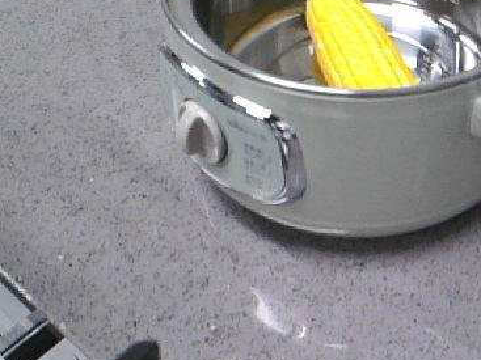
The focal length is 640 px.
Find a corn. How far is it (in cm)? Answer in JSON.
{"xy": [357, 54], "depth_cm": 40.2}
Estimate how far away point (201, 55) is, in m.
0.340
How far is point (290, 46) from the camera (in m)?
0.482
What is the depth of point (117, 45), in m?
0.561
